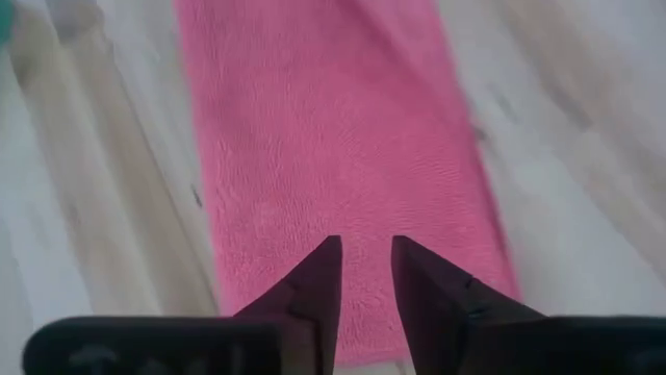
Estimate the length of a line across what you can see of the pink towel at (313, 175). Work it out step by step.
Real span: about 15.8 cm
Edges: (205, 192), (474, 150)
Span in pixels = sqrt((474 - 205)^2 + (192 - 150)^2) = 272 px
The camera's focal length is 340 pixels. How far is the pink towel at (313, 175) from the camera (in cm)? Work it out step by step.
Distance = focal length * real span / span in pixels = 340 * 15.8 / 272 = 19.8 cm
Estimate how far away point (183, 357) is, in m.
0.036
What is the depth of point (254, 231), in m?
0.198
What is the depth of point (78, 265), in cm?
21.7
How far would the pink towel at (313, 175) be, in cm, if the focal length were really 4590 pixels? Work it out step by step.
Distance = focal length * real span / span in pixels = 4590 * 15.8 / 272 = 266.6 cm
